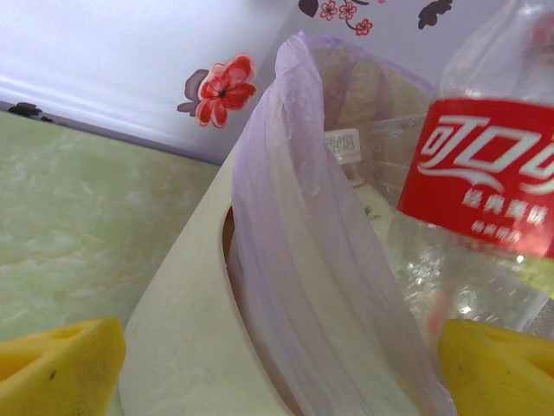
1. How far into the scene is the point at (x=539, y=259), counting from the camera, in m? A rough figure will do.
That's 0.13 meters.
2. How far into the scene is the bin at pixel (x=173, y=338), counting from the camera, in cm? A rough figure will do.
19 centimeters or so.
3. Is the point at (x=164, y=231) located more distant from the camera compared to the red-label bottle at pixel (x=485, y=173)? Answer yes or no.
Yes.
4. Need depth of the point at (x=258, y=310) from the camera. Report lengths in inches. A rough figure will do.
It's 5 inches away.
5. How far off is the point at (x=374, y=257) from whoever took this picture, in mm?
98 millimeters, roughly.
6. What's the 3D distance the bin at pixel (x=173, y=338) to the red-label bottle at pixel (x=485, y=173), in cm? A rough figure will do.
Close to 17 centimeters.
